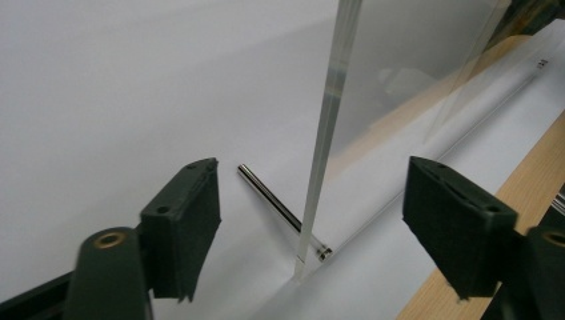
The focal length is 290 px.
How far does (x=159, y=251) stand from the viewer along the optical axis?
0.220ft

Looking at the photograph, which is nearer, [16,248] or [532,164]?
[16,248]

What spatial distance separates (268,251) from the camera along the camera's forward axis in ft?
0.48

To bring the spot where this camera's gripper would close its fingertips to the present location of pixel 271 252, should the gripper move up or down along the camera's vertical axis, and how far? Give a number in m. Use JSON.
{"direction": "down", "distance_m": 0.039}

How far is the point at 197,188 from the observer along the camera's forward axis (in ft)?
0.26

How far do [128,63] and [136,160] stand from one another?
84mm

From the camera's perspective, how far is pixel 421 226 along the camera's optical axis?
0.09 meters

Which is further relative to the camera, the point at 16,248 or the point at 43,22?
the point at 43,22

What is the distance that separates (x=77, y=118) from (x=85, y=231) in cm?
7.4

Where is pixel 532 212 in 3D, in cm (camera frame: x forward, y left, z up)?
(19.3, -16.8, -3.5)

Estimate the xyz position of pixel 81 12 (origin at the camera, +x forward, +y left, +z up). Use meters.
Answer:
(0.223, 0.156, 0.115)

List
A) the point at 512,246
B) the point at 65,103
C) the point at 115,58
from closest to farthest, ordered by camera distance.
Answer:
the point at 512,246
the point at 65,103
the point at 115,58

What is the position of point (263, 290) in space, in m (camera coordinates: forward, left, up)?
(0.135, 0.009, -0.061)

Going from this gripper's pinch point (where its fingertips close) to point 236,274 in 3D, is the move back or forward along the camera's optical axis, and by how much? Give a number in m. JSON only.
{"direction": "forward", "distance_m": 0.023}

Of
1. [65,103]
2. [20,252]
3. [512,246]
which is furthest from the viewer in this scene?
[65,103]

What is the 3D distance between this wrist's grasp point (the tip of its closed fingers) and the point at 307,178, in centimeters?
6.0

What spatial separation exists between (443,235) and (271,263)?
0.09 m

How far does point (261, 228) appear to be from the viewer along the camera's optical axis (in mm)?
151

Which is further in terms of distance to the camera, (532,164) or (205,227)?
(532,164)

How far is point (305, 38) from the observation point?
0.833 ft

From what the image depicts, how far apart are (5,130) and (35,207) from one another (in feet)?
0.18

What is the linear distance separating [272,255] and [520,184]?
18.8cm

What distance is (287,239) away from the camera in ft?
0.49

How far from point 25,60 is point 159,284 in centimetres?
20.6

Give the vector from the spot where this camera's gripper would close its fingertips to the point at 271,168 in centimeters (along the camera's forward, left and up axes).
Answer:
(6.0, 1.6, 0.2)

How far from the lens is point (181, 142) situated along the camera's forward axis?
0.17 metres

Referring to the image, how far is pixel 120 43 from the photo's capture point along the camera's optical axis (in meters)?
0.21
